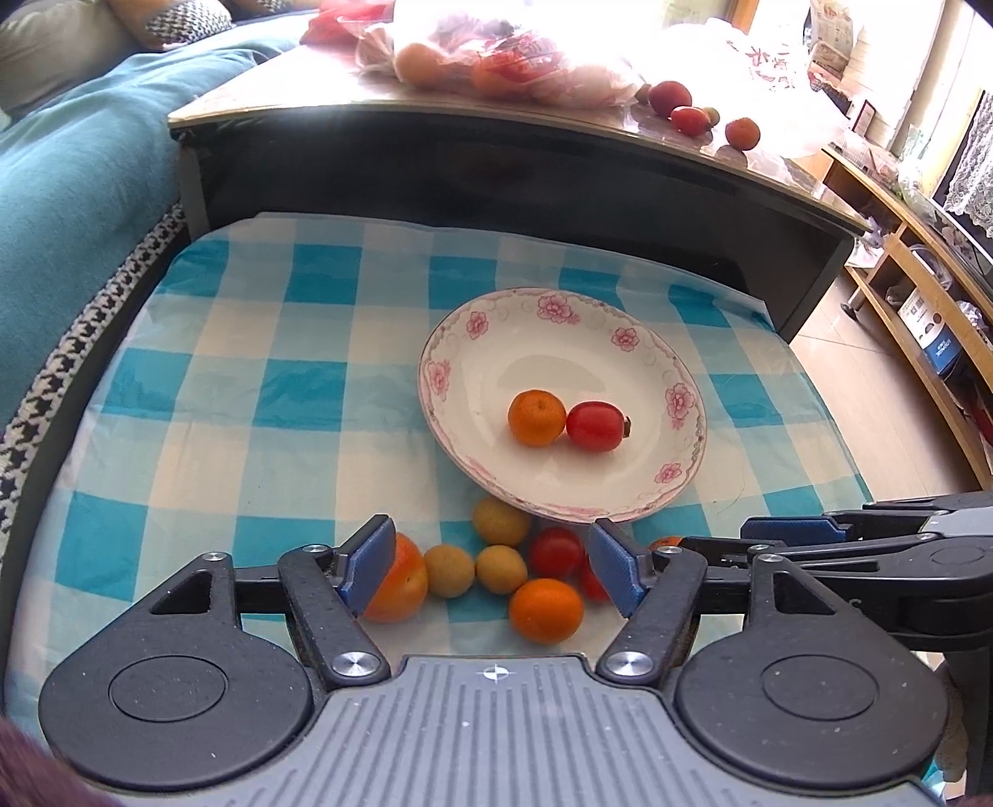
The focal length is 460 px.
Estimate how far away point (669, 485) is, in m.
0.252
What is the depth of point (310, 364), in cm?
29.0
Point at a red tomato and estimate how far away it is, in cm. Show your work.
Position in the image: (595, 426)
Opposite edges: (574, 405), (615, 447)
Size in the image = √((615 - 574)² + (447 - 405)²) = 59 px
Physical size ≈ 3.6 cm
Depth = focal length · physical size / size in the image = 460 · 3.6 / 59 = 28.1 cm
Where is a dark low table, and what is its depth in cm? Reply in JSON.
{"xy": [496, 167], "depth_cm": 31.1}
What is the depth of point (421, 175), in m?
0.311
